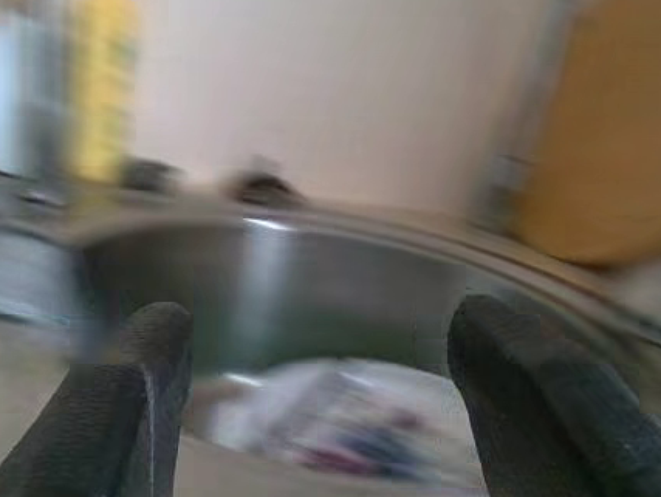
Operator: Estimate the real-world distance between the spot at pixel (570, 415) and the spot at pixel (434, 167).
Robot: 69.4 cm.
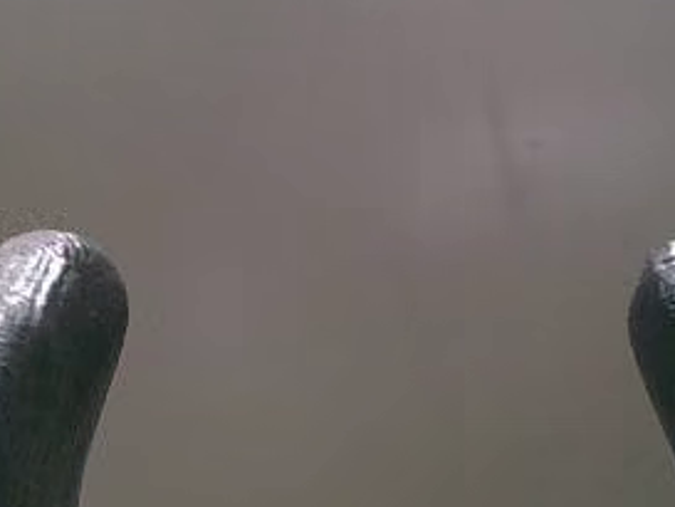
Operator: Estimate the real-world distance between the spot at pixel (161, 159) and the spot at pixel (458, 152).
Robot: 9.7 cm.
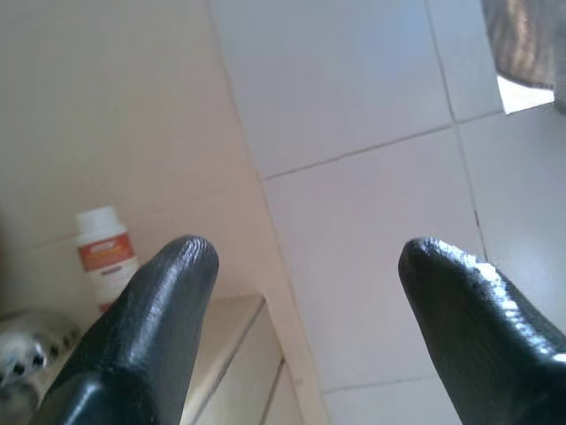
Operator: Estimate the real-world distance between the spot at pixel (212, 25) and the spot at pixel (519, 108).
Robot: 32.6 cm.
